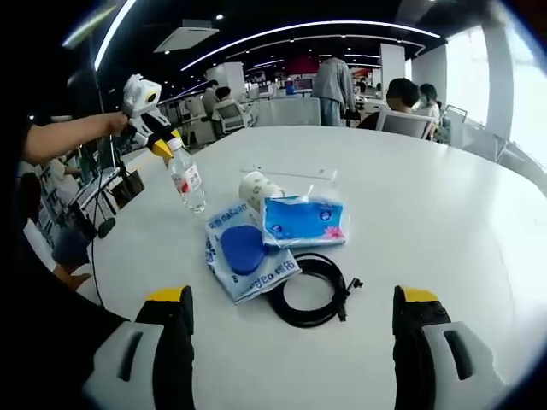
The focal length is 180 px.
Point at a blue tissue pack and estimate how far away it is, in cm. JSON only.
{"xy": [295, 221], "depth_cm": 30.7}
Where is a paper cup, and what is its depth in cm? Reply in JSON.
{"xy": [255, 187], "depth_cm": 38.2}
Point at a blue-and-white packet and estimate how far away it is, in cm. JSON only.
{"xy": [278, 266], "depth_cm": 26.6}
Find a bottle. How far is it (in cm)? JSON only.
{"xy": [185, 175], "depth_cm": 32.5}
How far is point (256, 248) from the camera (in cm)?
30.8
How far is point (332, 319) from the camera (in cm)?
21.4
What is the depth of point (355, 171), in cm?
52.7
